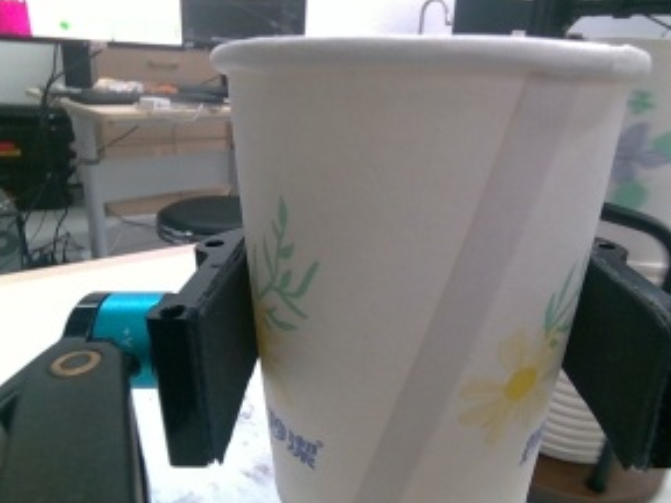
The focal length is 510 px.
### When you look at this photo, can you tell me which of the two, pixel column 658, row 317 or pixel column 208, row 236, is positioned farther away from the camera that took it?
Seen from the camera, of pixel column 658, row 317 and pixel column 208, row 236 the further one is pixel column 208, row 236.

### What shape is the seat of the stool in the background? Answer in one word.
Round

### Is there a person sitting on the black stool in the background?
No, the stool is empty.

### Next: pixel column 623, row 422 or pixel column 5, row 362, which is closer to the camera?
When pixel column 623, row 422 and pixel column 5, row 362 are compared by distance to the camera, the closer is pixel column 623, row 422.

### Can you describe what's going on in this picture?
A black gripper is holding a pale paper cup decorated with yellow flowers and green leaves, right up close to the camera. Behind it is a cluttered indoor workspace with screens, a desk, a stool and cables. Another patterned item can be partly seen at the right edge.

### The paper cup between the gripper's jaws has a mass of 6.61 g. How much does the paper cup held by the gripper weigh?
The paper cup has a mass of 6.61 g.

